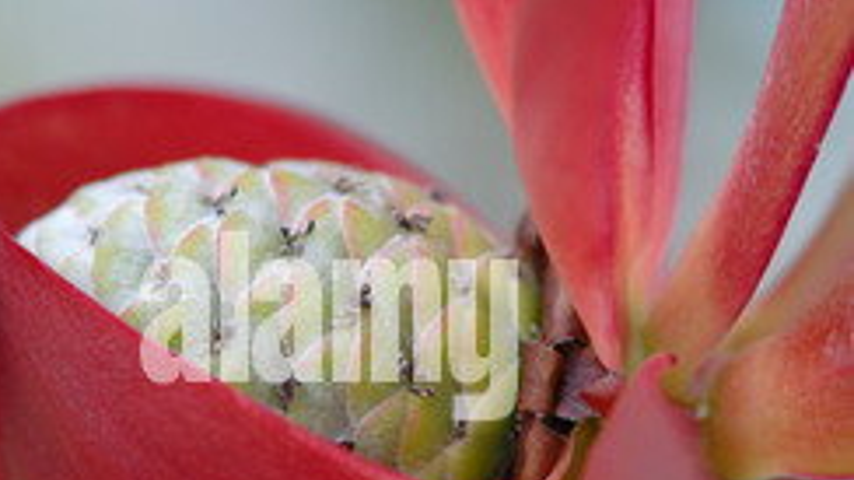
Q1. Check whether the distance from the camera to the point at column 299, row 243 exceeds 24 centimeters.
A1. Nope

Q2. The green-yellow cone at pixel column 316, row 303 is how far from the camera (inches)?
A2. 6.7

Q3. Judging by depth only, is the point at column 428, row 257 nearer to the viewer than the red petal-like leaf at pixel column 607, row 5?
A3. Nope

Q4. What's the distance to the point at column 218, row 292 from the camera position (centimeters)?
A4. 17.2

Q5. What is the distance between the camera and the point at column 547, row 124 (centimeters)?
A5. 15.6

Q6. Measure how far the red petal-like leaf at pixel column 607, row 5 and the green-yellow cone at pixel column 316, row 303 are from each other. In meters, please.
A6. 0.032

